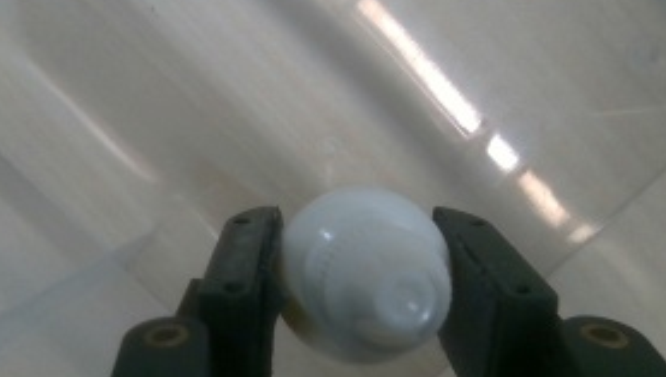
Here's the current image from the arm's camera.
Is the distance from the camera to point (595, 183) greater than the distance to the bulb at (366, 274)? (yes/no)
yes
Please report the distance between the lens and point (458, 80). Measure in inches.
6.0 in
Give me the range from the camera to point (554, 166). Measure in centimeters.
15.6 cm
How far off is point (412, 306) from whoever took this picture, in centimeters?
7.8 cm
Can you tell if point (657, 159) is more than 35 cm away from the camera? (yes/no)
no
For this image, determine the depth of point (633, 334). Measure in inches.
2.8 in
